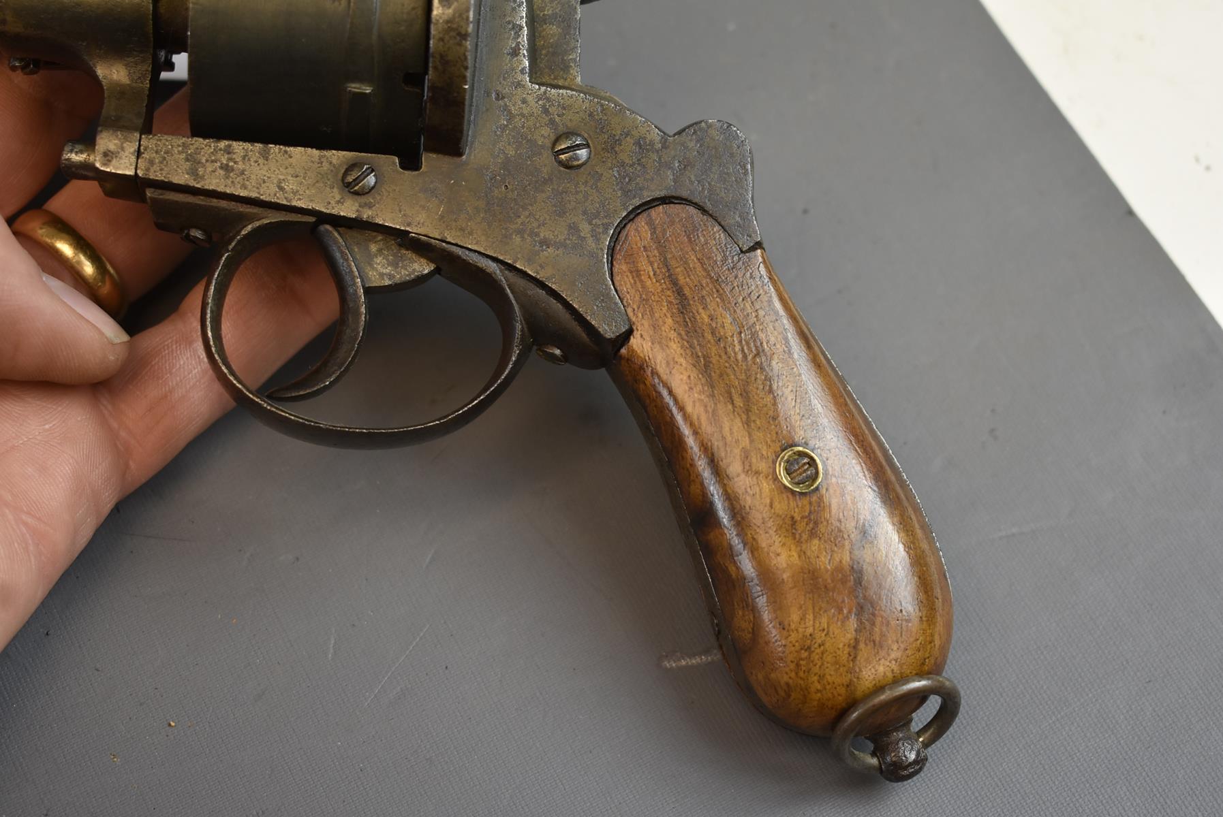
From one end to the other, the wooden grip is roughly 8.9 centimetres.
Comparing the trigger with the trigger guard bow by longest dimension, the larger is the trigger guard bow.
The maximum extent of the gold ring on finger is roughly 2.5 centimetres.
The estimated width of the wooden grip is 3.3 centimetres.
